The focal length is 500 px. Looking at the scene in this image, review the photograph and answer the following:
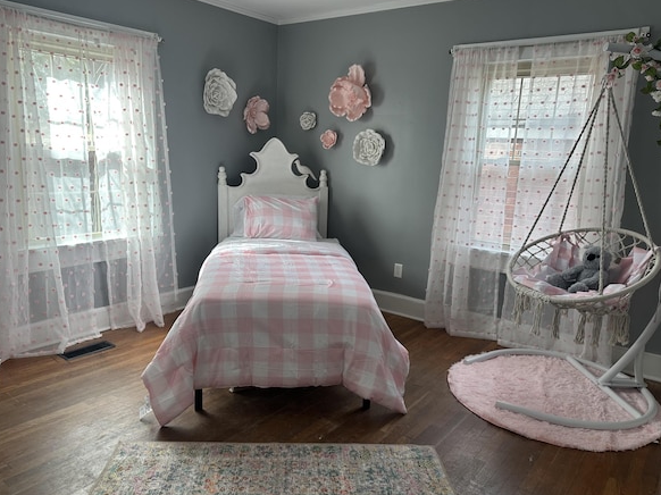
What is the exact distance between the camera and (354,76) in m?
4.22

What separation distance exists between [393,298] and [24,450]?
2953 millimetres

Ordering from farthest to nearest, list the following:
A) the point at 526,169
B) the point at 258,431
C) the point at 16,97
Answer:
the point at 526,169
the point at 16,97
the point at 258,431

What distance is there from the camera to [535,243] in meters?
3.15

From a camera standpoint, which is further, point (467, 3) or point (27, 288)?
point (467, 3)

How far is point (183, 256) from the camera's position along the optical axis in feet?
13.9

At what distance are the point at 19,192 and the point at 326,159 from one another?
2494 mm

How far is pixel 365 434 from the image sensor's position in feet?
8.16

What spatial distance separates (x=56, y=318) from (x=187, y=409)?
1.34 metres

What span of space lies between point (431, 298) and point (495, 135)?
52.9 inches

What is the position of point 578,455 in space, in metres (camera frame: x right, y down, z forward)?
(1.19, 1.00, 2.40)

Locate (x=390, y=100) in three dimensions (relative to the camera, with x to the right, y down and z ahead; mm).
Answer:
(495, -1223, 4146)

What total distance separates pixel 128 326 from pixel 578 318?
326 cm

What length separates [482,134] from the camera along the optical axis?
369 centimetres

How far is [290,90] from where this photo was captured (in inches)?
187

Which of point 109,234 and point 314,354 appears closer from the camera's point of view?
point 314,354

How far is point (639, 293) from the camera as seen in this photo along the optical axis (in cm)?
323

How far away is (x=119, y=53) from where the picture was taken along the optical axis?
3431 mm

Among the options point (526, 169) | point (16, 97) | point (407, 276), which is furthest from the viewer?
point (407, 276)

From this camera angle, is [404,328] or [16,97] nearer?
[16,97]

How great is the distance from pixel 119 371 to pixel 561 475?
8.20 feet

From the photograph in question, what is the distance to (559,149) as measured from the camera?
3.40m

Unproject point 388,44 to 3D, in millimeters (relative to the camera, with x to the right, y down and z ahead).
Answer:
(479, -1665, 4098)
